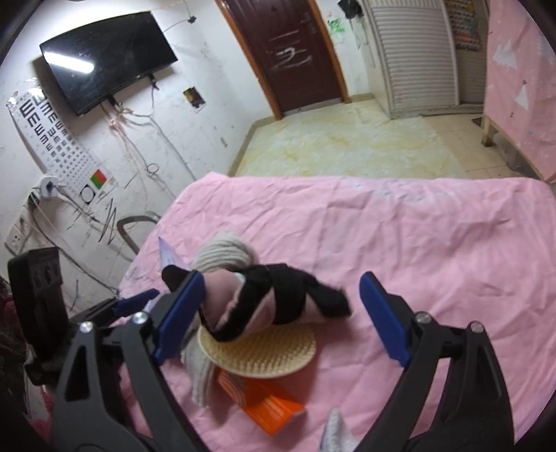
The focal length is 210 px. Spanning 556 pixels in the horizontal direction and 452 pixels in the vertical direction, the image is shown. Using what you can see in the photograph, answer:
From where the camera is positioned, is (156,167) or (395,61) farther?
(395,61)

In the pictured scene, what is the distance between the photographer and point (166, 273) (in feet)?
0.423

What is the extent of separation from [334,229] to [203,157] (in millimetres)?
1545

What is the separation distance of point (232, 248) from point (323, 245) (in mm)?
77

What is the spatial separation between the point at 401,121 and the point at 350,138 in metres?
0.534

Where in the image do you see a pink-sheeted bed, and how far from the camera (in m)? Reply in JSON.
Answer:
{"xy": [400, 236], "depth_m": 0.157}

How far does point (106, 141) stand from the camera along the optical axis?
0.735 meters

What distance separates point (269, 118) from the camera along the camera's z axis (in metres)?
2.398

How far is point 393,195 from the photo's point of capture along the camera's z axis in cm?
18.0

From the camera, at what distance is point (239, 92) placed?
2.148m

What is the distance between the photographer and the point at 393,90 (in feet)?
4.546

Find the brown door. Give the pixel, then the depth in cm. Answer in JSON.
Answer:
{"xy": [288, 52], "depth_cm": 176.0}

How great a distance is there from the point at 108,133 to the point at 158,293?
41.39 inches

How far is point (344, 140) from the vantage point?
5.310 ft

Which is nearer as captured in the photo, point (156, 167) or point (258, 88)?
point (156, 167)

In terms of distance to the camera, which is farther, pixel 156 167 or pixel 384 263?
pixel 156 167

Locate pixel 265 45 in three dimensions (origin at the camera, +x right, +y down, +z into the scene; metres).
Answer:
(-0.176, -1.841, 1.718)

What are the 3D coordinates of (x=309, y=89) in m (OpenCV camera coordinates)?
(0.313, -1.453, 2.077)

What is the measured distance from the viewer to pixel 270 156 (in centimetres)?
186.6
